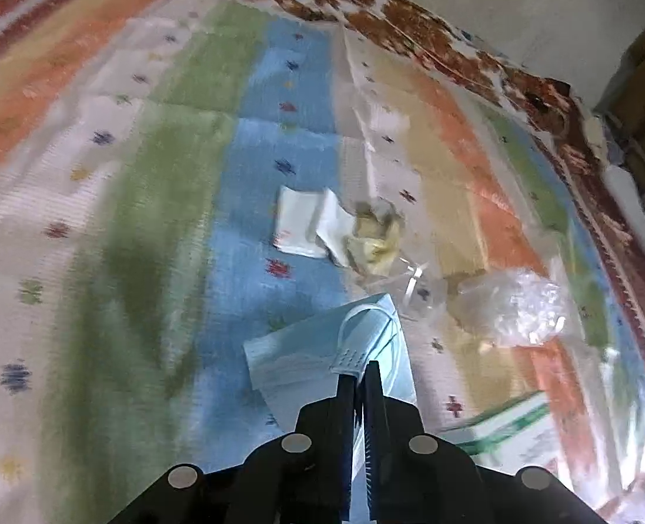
<question>Checking: how far is the yellowish crumpled wrapper at x=376, y=240 from my camera right now? Roughly is fine. Answer in a sentence.</question>
<answer>The yellowish crumpled wrapper at x=376, y=240 lies at roughly 31 cm from the camera.</answer>
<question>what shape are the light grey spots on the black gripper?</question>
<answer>they're round, like little discs.</answer>
<question>What's the range from the camera to the white crumpled tissue at x=308, y=223? Roughly is fine. Answer in a sentence.</question>
<answer>Relative to the camera, the white crumpled tissue at x=308, y=223 sits at a depth of 31 cm.</answer>
<question>What's the camera depth reading for the striped cloth at x=59, y=229? Roughly is fine. Answer in a sentence.</question>
<answer>The camera is separated from the striped cloth at x=59, y=229 by 22 cm.</answer>
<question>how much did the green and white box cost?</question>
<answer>can't tell from the photo.</answer>
<question>between the spot at x=503, y=169 and the spot at x=497, y=280 which is further from camera
Answer in a sentence.</question>
<answer>When the spot at x=503, y=169 and the spot at x=497, y=280 are compared by camera distance, the farther is the spot at x=503, y=169.</answer>
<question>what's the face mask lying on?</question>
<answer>it's lying on a striped, multicolored cloth.</answer>
